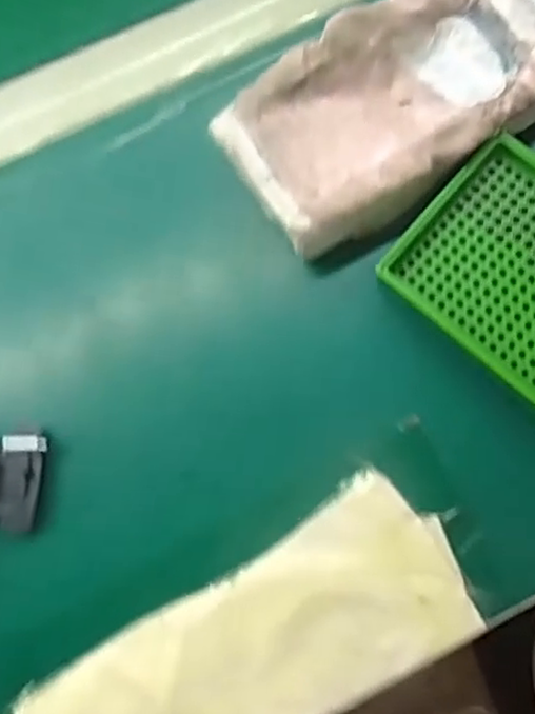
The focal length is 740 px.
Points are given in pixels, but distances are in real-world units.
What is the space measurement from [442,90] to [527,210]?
7.4 cm

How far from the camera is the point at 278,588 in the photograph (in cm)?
33.5

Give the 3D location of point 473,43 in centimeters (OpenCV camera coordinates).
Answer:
(10.1, -15.4, 33.8)

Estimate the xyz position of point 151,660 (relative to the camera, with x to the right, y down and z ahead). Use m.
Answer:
(-0.045, 0.125, 0.343)

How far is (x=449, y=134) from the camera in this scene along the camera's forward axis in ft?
1.04

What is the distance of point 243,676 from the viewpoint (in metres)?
0.33

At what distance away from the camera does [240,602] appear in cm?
33.8

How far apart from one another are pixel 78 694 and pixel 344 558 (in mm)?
124

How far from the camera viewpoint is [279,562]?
1.104 ft

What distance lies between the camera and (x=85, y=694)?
0.35 metres

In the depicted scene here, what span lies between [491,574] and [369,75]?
235 millimetres

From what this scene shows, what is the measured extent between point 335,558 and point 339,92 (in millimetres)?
214

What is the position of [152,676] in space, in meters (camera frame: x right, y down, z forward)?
(-0.044, 0.131, 0.342)

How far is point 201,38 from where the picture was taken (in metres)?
0.39

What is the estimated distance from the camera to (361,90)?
1.134 ft

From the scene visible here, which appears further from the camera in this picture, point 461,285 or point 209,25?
point 209,25

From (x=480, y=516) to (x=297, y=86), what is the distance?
213 millimetres

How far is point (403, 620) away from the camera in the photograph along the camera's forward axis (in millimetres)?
325

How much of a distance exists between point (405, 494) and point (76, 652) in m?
0.15
